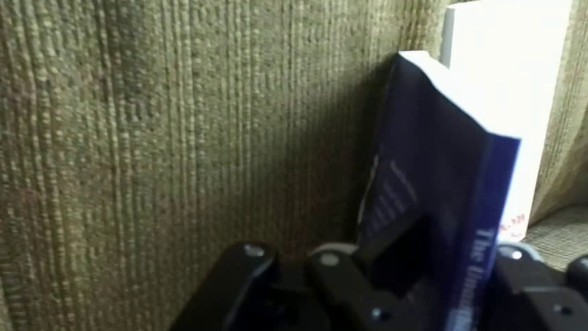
the white book at pixel (x=520, y=67) observed depth:
31cm
depth reading for the sofa at pixel (x=197, y=102):
20cm
more distant of the surface at (x=571, y=96) / the surface at (x=80, y=256):
the surface at (x=571, y=96)
